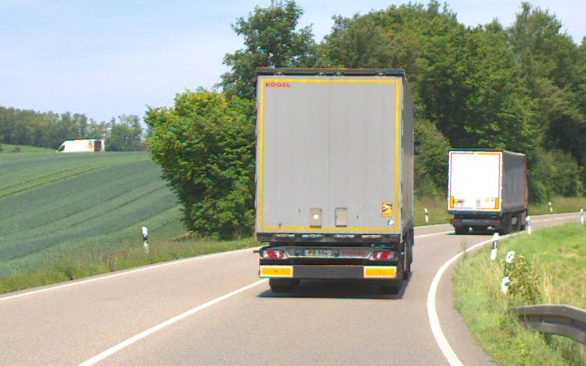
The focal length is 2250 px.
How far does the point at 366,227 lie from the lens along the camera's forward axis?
38.0 m

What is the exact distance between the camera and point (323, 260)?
129ft

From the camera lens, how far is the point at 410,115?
3771cm

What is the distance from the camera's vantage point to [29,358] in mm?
22958

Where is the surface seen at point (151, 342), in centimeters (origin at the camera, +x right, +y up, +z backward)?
(-162, -181, -2577)

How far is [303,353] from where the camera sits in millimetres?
24235

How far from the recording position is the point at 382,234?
37956mm

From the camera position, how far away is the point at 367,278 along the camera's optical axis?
129 feet

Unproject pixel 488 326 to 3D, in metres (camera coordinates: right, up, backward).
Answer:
(2.57, -1.87, -29.55)

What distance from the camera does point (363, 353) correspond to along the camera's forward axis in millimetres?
24162

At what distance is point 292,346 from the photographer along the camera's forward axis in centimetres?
2540

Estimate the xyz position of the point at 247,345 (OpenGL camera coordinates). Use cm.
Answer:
(-51, -183, -2543)
